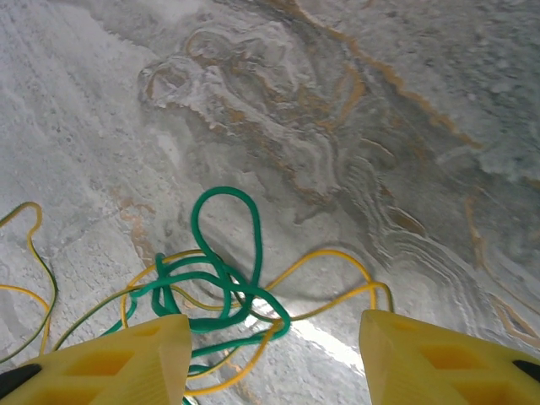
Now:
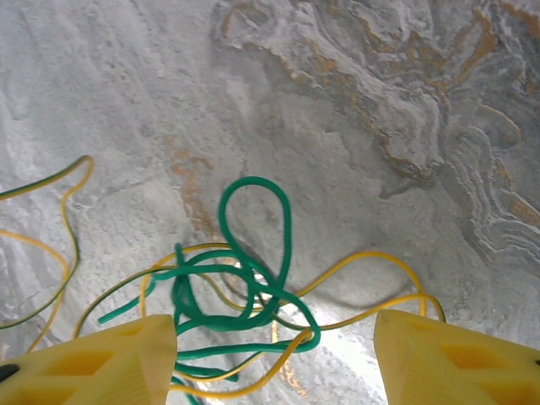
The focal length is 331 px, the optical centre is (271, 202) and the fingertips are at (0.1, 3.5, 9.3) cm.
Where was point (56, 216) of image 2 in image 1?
[21, 269]
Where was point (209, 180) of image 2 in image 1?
[153, 223]
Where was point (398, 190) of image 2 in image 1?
[308, 215]
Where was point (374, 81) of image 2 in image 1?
[276, 126]
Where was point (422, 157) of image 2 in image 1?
[323, 185]
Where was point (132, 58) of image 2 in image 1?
[75, 122]
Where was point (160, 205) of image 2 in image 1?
[114, 249]
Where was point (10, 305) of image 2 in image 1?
out of view
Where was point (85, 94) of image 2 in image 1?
[37, 157]
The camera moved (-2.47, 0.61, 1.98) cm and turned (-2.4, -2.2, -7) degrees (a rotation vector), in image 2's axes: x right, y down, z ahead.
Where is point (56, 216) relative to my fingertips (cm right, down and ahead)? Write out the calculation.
In image 1: (21, 269)
Lens distortion: small
With the camera's turn undone = (21, 269) rotated by (2.4, 2.2, 7) degrees = (36, 224)
Parallax in x = 36 - 56 = -20 px
Pixels from centre = 36 - 271 = -235 px
Depth = (focal length * move right - pixels from centre * move ahead) / parallax = (331 * (-2.47) - (-235) * 1.98) / (-20) = (-817.57 - (-465.3)) / (-20) = -352.27 / (-20) = 17.6 cm
Right of the camera ~ -11.6 cm
Down from the camera ~ 0.7 cm
From the fingertips = (right, down, depth) - fingertips = (-11.6, 0.7, 17.6) - (0.1, 3.5, 9.3) = (-11.7, -2.8, 8.3) cm
Between the fingers? no
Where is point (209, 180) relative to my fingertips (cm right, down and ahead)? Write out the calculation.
In image 1: (153, 223)
Lens distortion: small
With the camera's turn undone = (153, 223) rotated by (2.4, 2.2, 7) degrees = (166, 195)
Parallax in x = 166 - 209 = -43 px
Pixels from centre = 166 - 271 = -105 px
Depth = (focal length * move right - pixels from centre * move ahead) / parallax = (331 * (-2.47) - (-105) * 1.98) / (-43) = (-817.57 - (-207.9)) / (-43) = -609.67 / (-43) = 14.2 cm
Right of the camera = (x - centre x) * depth / focal length = (209 - 271) * 14.2 / 331 = -2.7 cm
Down from the camera = (y - centre y) * depth / focal length = (180 - 202) * 14.2 / 331 = -0.9 cm
From the fingertips = (right, down, depth) - fingertips = (-2.7, -0.9, 14.2) - (0.1, 3.5, 9.3) = (-2.8, -4.4, 4.9) cm
Between the fingers? no
